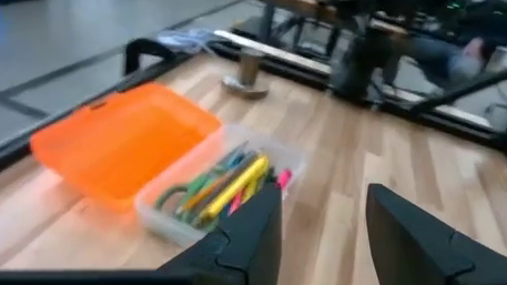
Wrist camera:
TCP to the yellow highlighter at [261, 164] along tool axis (mm)	347
sideways alignment to the yellow highlighter at [261, 164] (mm; use signs: + is right)	-59
